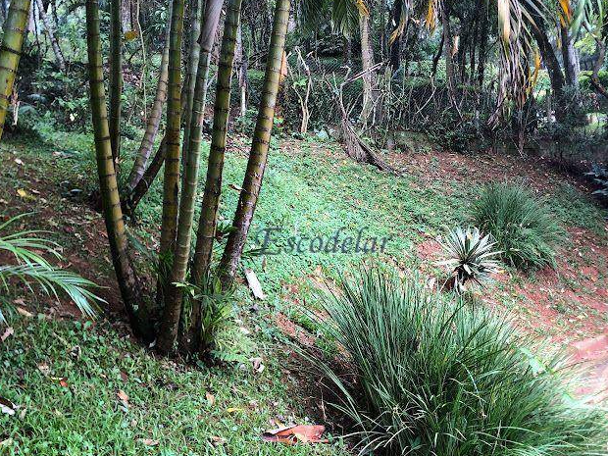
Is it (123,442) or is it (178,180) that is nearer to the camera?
(123,442)

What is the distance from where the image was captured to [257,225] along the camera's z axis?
6558mm

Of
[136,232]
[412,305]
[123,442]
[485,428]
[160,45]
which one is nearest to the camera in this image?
[123,442]

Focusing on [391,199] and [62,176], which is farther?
[391,199]

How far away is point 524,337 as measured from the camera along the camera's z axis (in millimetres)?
4384

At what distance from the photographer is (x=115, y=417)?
2869 mm

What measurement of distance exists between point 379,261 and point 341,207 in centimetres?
139

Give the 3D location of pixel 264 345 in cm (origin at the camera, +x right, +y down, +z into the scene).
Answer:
(-31, 93, 437)

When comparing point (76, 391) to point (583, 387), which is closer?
point (76, 391)

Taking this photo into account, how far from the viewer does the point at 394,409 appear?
354 cm

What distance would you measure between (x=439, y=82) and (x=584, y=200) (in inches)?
161

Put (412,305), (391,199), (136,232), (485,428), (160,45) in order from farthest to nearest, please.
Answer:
(160,45), (391,199), (136,232), (412,305), (485,428)

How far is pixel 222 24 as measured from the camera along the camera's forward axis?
9802mm

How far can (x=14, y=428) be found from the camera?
2488mm

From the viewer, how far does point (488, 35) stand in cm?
1410

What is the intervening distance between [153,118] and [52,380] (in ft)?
9.67

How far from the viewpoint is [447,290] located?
607cm

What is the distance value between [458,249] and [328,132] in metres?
5.23

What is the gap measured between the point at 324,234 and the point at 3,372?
15.1 feet

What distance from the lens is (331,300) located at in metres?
4.47

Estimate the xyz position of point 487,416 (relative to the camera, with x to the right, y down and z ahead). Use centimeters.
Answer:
(114, 116, 341)

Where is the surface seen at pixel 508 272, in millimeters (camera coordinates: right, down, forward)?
(3011, 648, 8102)

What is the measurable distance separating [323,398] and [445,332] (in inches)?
39.7
